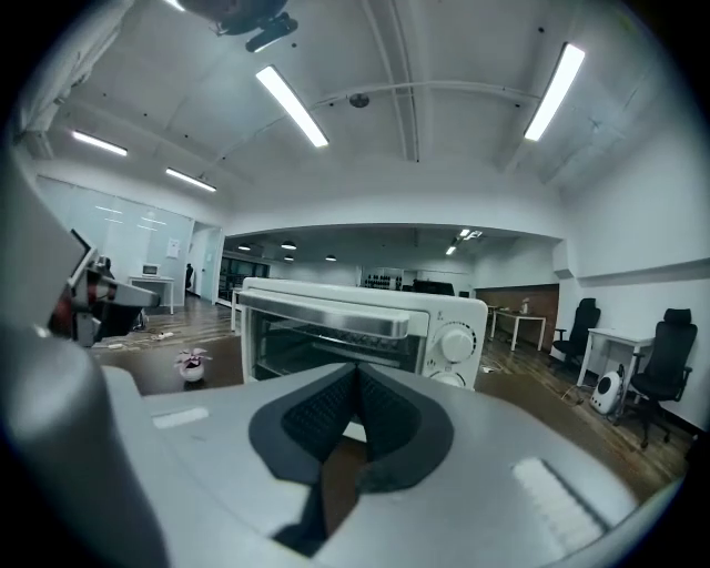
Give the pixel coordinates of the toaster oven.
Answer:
(361,333)

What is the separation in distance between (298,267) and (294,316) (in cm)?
484.1

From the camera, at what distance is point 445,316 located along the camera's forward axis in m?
0.185

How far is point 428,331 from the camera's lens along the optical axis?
7.53 inches

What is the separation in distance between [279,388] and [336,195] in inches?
127.09

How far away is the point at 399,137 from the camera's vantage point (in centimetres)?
212.0

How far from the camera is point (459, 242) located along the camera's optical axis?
377.9 cm

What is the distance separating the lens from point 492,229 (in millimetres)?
2104

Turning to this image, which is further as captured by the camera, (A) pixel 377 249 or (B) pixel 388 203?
(A) pixel 377 249

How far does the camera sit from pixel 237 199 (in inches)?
149.13

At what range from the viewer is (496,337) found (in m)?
3.472

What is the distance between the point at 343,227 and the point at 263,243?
10.832 feet

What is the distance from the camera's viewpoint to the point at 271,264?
16.499 ft

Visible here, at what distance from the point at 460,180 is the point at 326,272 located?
3.670m

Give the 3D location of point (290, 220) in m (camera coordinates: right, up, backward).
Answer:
(-1.386, 1.248, -3.167)

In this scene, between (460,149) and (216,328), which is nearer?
(460,149)

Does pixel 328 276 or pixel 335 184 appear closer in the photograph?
pixel 335 184

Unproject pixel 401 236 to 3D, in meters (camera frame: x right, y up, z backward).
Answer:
(1.097, 1.125, -4.088)
